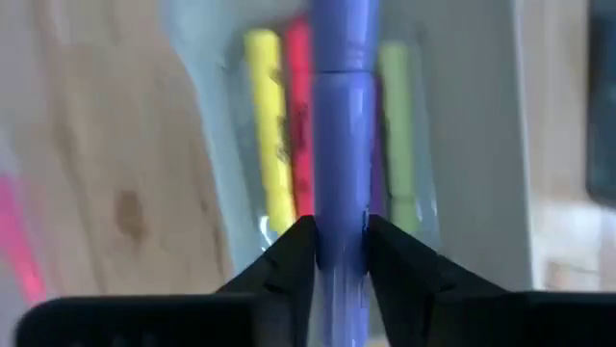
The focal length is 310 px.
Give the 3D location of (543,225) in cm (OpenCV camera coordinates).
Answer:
(17.0, 3.7, 22.8)

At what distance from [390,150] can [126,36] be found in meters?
0.18

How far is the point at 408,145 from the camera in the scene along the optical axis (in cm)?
19.4

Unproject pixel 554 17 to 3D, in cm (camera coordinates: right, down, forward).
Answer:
(16.4, -10.7, 21.0)

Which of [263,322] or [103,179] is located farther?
[103,179]

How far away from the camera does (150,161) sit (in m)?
0.20

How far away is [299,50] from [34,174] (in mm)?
185

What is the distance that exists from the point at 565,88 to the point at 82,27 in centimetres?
32.0

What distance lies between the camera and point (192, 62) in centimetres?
19.5

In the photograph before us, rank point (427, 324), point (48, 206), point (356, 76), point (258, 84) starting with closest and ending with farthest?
point (427, 324)
point (356, 76)
point (258, 84)
point (48, 206)

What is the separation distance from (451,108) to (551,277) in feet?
0.51

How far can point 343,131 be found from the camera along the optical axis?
3.45 inches

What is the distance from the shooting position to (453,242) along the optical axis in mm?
209

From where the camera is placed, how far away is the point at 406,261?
0.07 meters

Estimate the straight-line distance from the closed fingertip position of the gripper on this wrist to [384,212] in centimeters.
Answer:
10.0

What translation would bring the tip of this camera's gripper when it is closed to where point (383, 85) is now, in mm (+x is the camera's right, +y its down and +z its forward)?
(33, -73, 82)

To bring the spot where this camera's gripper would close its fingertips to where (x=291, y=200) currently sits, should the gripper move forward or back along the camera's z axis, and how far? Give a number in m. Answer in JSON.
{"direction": "forward", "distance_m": 0.081}

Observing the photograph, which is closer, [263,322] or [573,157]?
[263,322]

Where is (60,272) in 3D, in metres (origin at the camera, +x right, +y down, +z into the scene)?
(-0.168, 0.065, 0.205)

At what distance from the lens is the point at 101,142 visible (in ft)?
0.65

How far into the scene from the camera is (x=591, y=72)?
0.21 metres

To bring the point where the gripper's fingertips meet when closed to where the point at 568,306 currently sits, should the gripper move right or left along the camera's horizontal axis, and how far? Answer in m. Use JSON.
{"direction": "right", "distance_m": 0.018}

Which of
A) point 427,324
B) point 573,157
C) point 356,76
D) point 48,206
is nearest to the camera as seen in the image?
point 427,324

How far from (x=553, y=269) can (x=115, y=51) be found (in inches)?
13.39

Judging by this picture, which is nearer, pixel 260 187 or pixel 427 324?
pixel 427 324

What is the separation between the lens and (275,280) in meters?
0.06

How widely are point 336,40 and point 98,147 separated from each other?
0.18 meters
